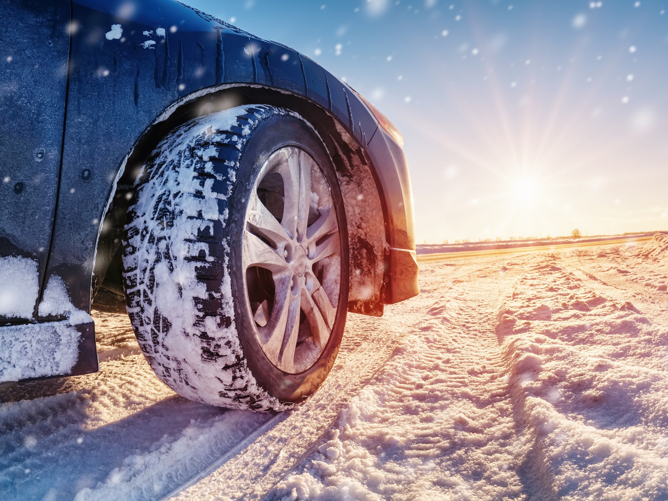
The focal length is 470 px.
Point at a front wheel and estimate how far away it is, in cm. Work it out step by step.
Location: (238, 260)
Edges: (238, 107), (238, 406)
Size in pixels = 406 - 107 = 299 px
Physical size ≈ 55.7 cm
Depth = focal length * physical size / size in pixels = 470 * 55.7 / 299 = 87.6 cm
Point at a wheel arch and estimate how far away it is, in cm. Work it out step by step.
Location: (337, 148)
Edges: (115, 182), (385, 202)
Size in pixels = sqrt((385 - 115)^2 + (202 - 182)^2) = 271 px
Physical size ≈ 70.0 cm
Depth = focal length * physical size / size in pixels = 470 * 70.0 / 271 = 121.4 cm
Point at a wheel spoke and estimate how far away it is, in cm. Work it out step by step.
Location: (304, 193)
Edges: (300, 240), (305, 153)
Size in pixels = sqrt((305 - 300)^2 + (240 - 153)^2) = 87 px
Physical size ≈ 20.2 cm
Depth = focal length * physical size / size in pixels = 470 * 20.2 / 87 = 109.1 cm
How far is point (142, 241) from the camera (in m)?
0.84
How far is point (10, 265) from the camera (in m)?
0.73
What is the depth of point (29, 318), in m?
0.73
